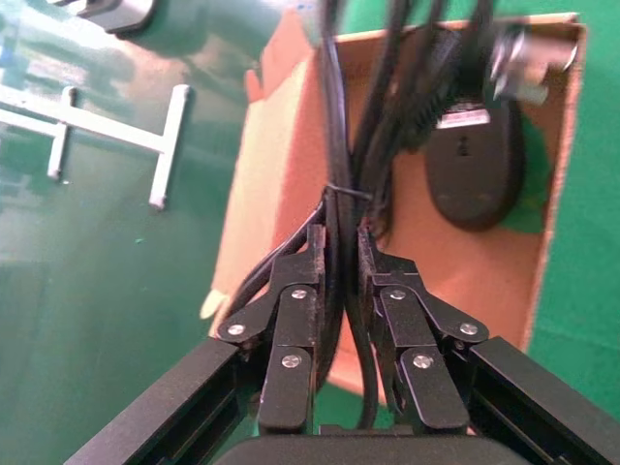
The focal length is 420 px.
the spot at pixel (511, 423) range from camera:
9.3 cm
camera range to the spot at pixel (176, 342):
44.9 cm
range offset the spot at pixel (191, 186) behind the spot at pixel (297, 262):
31.8 cm
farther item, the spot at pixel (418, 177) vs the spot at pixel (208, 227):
the spot at pixel (208, 227)
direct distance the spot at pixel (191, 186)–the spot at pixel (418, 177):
25.3 cm
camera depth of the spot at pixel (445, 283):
29.2 cm
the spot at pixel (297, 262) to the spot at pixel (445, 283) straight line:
18.6 cm
